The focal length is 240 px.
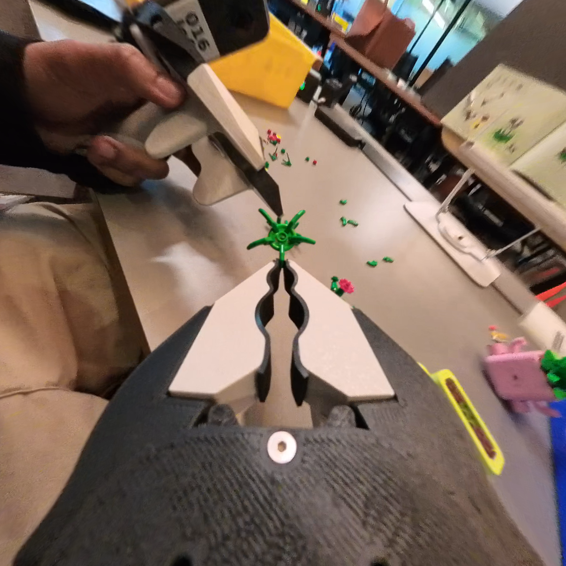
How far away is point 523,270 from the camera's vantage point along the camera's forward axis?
304.8cm

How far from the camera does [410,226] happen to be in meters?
0.46

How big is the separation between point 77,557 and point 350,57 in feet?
8.85

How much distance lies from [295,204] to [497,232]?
214.5 cm

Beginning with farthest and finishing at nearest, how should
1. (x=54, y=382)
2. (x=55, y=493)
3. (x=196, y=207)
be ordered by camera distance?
(x=196, y=207) > (x=54, y=382) > (x=55, y=493)

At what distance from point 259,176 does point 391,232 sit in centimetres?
30.0

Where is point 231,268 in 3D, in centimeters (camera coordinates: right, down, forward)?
(-4.6, -1.2, 21.0)

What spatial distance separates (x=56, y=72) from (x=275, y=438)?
0.741ft

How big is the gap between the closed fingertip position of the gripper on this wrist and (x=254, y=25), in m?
0.20

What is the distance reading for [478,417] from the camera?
0.18 meters

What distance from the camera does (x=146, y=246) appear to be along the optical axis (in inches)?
7.32

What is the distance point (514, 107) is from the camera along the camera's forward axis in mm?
371

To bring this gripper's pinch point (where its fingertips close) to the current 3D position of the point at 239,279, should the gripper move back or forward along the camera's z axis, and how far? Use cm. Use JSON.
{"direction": "forward", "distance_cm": 5.5}

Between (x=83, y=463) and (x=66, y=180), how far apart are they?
1.08 metres

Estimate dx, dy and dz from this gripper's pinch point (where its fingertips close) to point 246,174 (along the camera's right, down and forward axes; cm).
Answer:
(-2.9, -7.1, 3.4)

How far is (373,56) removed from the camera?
6.119 ft

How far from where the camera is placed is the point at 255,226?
25.7cm

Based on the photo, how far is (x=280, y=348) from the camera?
18.6 cm

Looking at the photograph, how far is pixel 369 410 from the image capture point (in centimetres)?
6.0

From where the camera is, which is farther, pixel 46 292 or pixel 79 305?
pixel 79 305

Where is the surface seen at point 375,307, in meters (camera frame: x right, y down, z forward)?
(0.104, 0.027, 0.269)

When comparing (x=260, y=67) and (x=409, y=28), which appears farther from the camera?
(x=409, y=28)

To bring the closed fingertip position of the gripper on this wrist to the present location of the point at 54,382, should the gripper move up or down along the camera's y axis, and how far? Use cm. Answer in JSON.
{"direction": "down", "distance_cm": 7.7}

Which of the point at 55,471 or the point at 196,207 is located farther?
the point at 196,207

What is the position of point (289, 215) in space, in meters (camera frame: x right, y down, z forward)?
(0.009, -0.086, 0.300)

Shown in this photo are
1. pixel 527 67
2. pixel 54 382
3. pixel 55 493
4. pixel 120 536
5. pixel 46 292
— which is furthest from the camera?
pixel 527 67

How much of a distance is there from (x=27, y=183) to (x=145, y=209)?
891 mm
